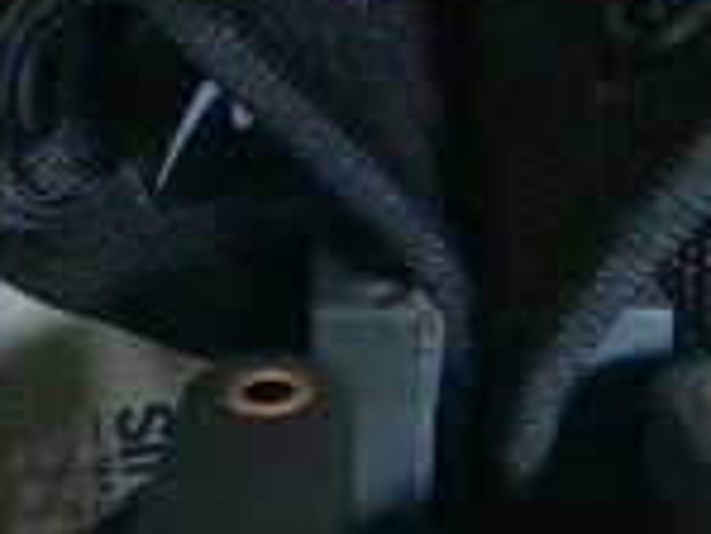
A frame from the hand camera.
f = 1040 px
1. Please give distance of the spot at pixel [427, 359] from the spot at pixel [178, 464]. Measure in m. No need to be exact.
approximately 0.02 m
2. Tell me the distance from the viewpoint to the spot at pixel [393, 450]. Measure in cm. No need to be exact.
approximately 8 cm
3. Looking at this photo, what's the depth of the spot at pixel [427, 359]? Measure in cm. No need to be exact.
approximately 8 cm
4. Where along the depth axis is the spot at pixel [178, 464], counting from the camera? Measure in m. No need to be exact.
approximately 0.07 m
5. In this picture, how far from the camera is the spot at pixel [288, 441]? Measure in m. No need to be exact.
approximately 0.07 m
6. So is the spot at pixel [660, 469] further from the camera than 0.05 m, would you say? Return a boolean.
true
